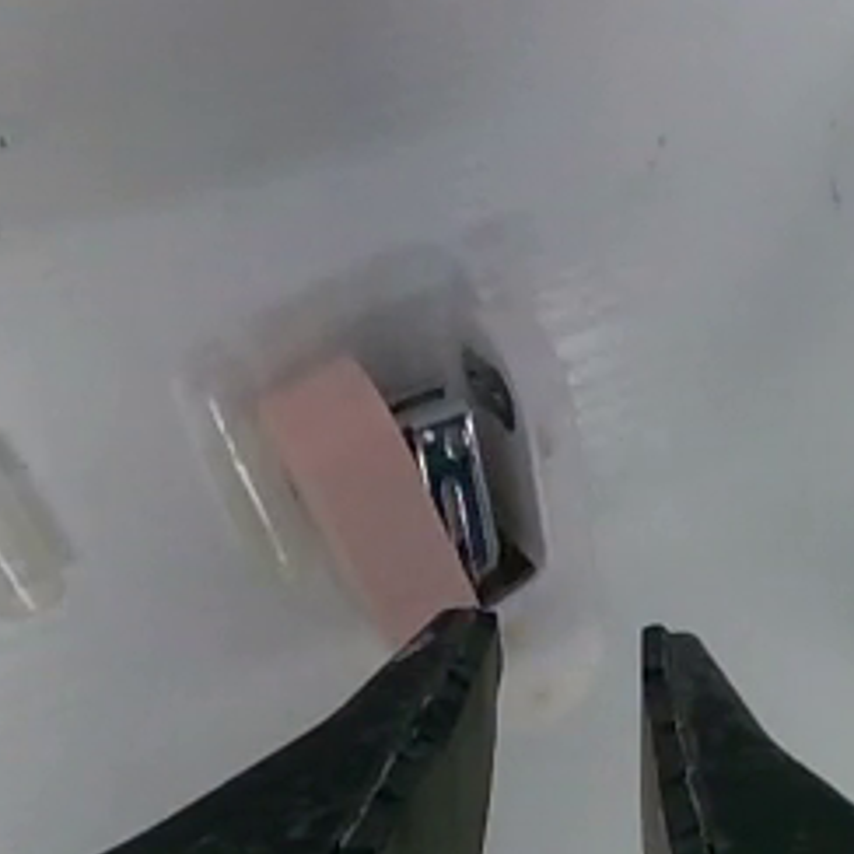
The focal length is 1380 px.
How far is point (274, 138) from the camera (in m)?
0.189
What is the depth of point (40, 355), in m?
0.185
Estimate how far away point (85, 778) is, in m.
0.214
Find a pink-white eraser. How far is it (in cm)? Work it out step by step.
Location: (330, 432)
Endpoints: (319, 528), (417, 474)
Apparent size = √((417 − 319)² + (528 − 474)²) = 112 px
Physical size ≈ 1.6 cm
Distance = focal length × physical size / apparent size = 1380 × 1.6 / 112 = 19.7 cm
